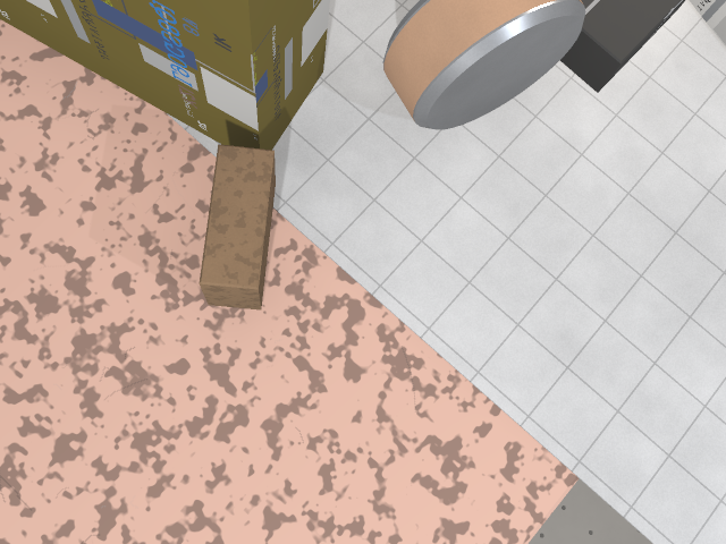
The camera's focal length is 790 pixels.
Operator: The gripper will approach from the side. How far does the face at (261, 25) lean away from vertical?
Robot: 0°
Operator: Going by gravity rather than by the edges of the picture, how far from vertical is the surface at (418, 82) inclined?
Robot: 18°
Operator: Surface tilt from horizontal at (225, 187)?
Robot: 0°
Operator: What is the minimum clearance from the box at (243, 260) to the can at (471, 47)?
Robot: 2.4 inches
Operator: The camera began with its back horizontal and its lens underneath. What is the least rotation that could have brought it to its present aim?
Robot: 16°
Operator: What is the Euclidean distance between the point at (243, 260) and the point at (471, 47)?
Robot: 4.8 inches
